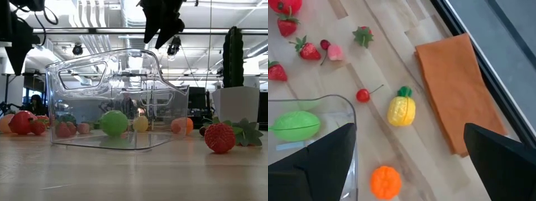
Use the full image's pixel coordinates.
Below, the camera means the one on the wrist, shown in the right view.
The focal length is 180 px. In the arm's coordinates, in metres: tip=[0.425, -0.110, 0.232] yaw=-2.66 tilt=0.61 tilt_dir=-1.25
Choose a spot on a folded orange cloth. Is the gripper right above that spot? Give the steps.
Folded orange cloth: pixel (457, 90)
Going straight down, the gripper lands at: (390, 140)
Offset right in the image ≈ 0.134 m
Offset up in the image ≈ 0.100 m
Image right, in the arm's axes = (cos(yaw), sin(yaw)) = (cos(-2.66), sin(-2.66)) = (-0.886, -0.463)
Image up, in the arm's axes = (-sin(yaw), cos(yaw)) = (0.463, -0.886)
Move = offset right × image right + offset up × image up = 0.134 × (-0.886, -0.463) + 0.100 × (0.463, -0.886) = (-0.072, -0.151) m
New position = tip + move = (0.425, -0.110) + (-0.072, -0.151) = (0.353, -0.261) m
Length of the move = √((-0.072)² + (-0.151)²) = 0.167 m
Lined up (within 0.02 m)? 0.167 ≥ 0.02, so no
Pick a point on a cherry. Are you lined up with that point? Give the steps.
Cherry: pixel (363, 95)
Going straight down, the gripper lands at: (390, 140)
Offset right in the image ≈ -0.052 m
Offset up in the image ≈ 0.080 m
Image right, in the arm's axes = (cos(yaw), sin(yaw)) = (cos(-2.66), sin(-2.66)) = (-0.886, -0.463)
Image up, in the arm's axes = (-sin(yaw), cos(yaw)) = (0.463, -0.886)
Move = offset right × image right + offset up × image up = -0.052 × (-0.886, -0.463) + 0.080 × (0.463, -0.886) = (0.083, -0.047) m
New position = tip + move = (0.425, -0.110) + (0.083, -0.047) = (0.508, -0.157) m
Length of the move = √(0.083² + (-0.047)²) = 0.095 m
Lined up (within 0.02 m)? 0.095 ≥ 0.02, so no
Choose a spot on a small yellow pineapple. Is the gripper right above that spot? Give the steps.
Small yellow pineapple: pixel (402, 110)
Going straight down, the gripper lands at: (390, 140)
Offset right in the image ≈ 0.017 m
Offset up in the image ≈ 0.048 m
Image right, in the arm's axes = (cos(yaw), sin(yaw)) = (cos(-2.66), sin(-2.66)) = (-0.886, -0.463)
Image up, in the arm's axes = (-sin(yaw), cos(yaw)) = (0.463, -0.886)
Move = offset right × image right + offset up × image up = 0.017 × (-0.886, -0.463) + 0.048 × (0.463, -0.886) = (0.007, -0.050) m
New position = tip + move = (0.425, -0.110) + (0.007, -0.050) = (0.432, -0.160) m
Length of the move = √(0.007² + (-0.050)²) = 0.050 m
Lined up (within 0.02 m)? 0.050 ≥ 0.02, so no
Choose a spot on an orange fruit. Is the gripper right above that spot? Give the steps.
Orange fruit: pixel (386, 182)
Going straight down, the gripper lands at: (390, 140)
Offset right in the image ≈ -0.009 m
Offset up in the image ≈ -0.067 m
Image right, in the arm's axes = (cos(yaw), sin(yaw)) = (cos(-2.66), sin(-2.66)) = (-0.886, -0.463)
Image up, in the arm's axes = (-sin(yaw), cos(yaw)) = (0.463, -0.886)
Move = offset right × image right + offset up × image up = -0.009 × (-0.886, -0.463) + (-0.067) × (0.463, -0.886) = (-0.023, 0.064) m
New position = tip + move = (0.425, -0.110) + (-0.023, 0.064) = (0.402, -0.046) m
Length of the move = √((-0.023)² + 0.064²) = 0.068 m
Lined up (within 0.02 m)? 0.068 ≥ 0.02, so no
